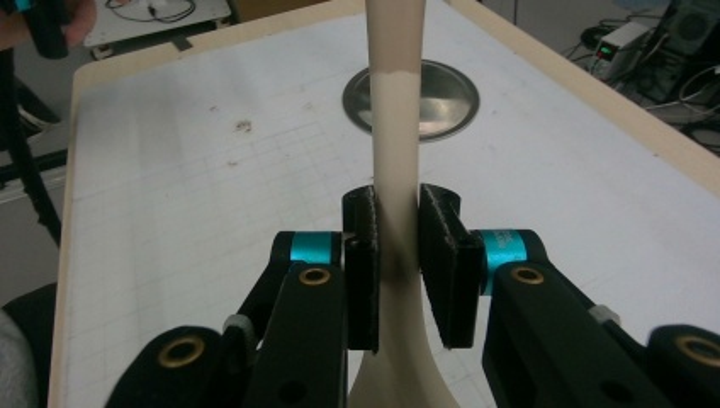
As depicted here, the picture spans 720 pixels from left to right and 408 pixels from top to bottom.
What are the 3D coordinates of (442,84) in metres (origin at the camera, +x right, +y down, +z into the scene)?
(0.091, -0.132, 0.407)

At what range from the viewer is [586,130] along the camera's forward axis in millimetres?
358

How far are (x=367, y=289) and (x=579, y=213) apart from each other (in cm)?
28.3

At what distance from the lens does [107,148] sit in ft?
1.252

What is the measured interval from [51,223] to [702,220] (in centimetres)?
61.9

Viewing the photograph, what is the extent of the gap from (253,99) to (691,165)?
17.02 inches

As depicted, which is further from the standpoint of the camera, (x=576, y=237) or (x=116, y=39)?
(x=116, y=39)

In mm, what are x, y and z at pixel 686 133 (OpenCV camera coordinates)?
(1126, -241, 1262)

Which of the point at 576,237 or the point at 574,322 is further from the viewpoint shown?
the point at 576,237

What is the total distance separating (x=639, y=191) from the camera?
30.7 centimetres

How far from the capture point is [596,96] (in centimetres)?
39.0

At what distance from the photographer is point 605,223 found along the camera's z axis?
28.9cm

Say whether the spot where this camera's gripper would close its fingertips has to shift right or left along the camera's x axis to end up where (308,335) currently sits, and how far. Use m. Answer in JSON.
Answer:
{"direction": "left", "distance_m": 0.016}

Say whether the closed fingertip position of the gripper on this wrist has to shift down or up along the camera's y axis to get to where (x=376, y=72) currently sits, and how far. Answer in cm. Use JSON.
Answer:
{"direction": "up", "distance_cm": 4.0}

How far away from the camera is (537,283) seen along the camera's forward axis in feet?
0.214

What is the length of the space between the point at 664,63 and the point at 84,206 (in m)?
1.720

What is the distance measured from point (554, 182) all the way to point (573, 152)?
4.6 centimetres

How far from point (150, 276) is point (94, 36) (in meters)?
1.925

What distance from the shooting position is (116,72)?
492 millimetres

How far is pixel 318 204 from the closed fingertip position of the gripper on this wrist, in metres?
0.211

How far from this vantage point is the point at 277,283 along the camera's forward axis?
0.076 meters

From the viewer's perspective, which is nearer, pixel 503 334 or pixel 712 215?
pixel 503 334

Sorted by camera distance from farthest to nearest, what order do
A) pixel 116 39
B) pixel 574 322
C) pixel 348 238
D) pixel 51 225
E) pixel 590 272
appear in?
pixel 116 39 > pixel 51 225 > pixel 590 272 > pixel 348 238 > pixel 574 322

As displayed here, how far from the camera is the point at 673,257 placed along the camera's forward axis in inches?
10.53

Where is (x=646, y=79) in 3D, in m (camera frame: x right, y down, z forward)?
(1.071, -0.465, 1.370)

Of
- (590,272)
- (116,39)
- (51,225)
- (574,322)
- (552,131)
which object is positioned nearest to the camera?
(574,322)

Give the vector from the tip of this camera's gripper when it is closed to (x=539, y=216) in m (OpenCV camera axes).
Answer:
(0.136, 0.004, 0.185)
